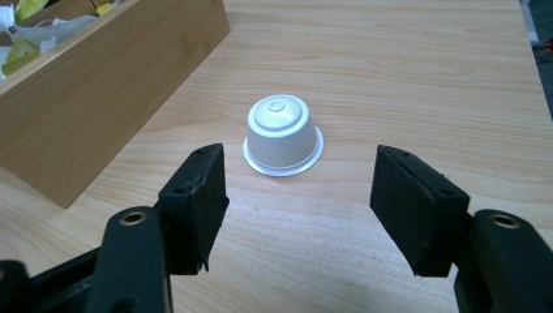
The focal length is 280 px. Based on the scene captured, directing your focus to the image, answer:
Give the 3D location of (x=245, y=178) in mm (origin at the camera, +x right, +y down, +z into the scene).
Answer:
(-19, 14, 178)

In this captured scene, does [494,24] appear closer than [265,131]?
No

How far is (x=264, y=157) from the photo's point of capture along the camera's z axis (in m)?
0.172

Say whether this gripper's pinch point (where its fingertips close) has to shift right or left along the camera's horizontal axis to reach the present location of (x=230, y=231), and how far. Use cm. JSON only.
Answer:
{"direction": "left", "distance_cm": 3.4}

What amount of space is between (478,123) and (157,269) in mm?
204

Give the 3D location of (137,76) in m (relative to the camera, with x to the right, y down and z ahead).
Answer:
(-0.102, -0.059, 0.208)

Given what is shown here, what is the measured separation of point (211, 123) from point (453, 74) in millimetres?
186

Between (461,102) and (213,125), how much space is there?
176mm

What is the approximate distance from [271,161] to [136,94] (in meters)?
0.120

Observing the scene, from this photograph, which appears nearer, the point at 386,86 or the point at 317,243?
the point at 317,243

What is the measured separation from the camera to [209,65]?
0.267 meters

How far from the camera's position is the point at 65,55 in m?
0.162

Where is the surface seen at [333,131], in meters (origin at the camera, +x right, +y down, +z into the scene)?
(0.039, -0.017, 0.193)

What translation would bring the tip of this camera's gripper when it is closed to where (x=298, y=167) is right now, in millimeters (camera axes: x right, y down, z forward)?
(5, 0, 62)

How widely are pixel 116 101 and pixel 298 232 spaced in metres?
0.154

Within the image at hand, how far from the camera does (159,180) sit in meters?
0.186

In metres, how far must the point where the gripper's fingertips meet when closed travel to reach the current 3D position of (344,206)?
0.057

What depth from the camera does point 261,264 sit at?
14.3 centimetres

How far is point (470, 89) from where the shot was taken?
200 millimetres

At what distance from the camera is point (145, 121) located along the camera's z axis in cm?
22.6

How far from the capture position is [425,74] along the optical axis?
0.216 metres

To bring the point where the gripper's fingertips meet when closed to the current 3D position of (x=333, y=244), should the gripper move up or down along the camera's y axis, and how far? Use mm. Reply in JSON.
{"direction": "down", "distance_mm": 38}

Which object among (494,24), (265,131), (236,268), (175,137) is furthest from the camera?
(494,24)

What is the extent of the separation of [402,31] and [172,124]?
0.719 feet

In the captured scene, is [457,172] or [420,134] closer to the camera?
[457,172]

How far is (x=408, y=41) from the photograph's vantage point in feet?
0.812

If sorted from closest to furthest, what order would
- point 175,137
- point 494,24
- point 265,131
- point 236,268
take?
1. point 236,268
2. point 265,131
3. point 175,137
4. point 494,24
